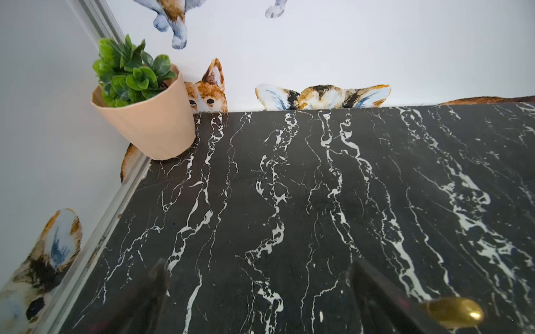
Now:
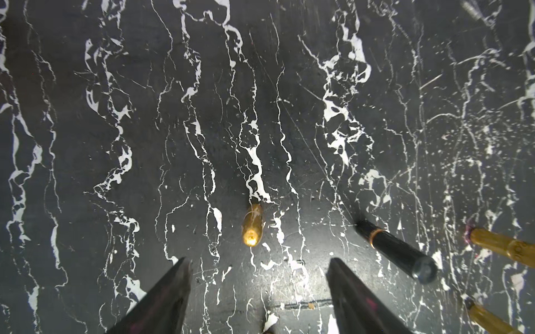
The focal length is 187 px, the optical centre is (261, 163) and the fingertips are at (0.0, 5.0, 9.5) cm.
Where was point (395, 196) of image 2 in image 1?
out of view
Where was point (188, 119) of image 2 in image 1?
[334, 210]
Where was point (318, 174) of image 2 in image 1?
[482, 283]
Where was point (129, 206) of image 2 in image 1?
[276, 279]
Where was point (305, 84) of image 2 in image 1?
[432, 198]
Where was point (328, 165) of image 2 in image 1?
[490, 274]
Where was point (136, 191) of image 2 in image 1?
[284, 265]
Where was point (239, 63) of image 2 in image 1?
[372, 178]
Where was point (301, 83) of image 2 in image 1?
[429, 198]
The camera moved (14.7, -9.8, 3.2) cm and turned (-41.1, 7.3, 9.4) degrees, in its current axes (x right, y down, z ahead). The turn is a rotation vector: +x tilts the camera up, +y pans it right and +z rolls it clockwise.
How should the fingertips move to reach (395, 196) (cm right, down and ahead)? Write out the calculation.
In image 1: out of view, so can't triangulate
Estimated depth ≈ 21.2 cm
Right of the camera ≈ 15.2 cm
Down from the camera ≈ 3.5 cm
From the fingertips = (right, down, depth) − fingertips = (15.2, 3.5, 21.2) − (0.0, 5.0, 9.5) = (15.2, -1.5, 11.7) cm
If I closed now, would that point be between the fingertips? no
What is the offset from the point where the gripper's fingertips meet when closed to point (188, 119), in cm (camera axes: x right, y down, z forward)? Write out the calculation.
In image 1: (334, 210)
Lens distortion: small
Corrected for the turn = (334, 210) rotated by (41.1, -7.3, -9.4) degrees = (308, 57)
Disparity in x = 308 − 188 = 120 px
Pixels from centre = 308 − 261 = 47 px
Depth = (focal length × move right − pixels from centre × move ahead) / disparity = (187 × 14.7 − 47 × 3.2) / 120 = (2748.9 − 150.4) / 120 = 2598.5 / 120 = 21.7 cm
Right of the camera ≈ -8.5 cm
Down from the camera ≈ -4.8 cm
From the fingertips = (right, down, depth) − fingertips = (-8.5, -4.8, 21.7) − (0.0, 5.0, 9.5) = (-8.5, -9.8, 12.2) cm
If I closed now, would that point be between the fingertips? no
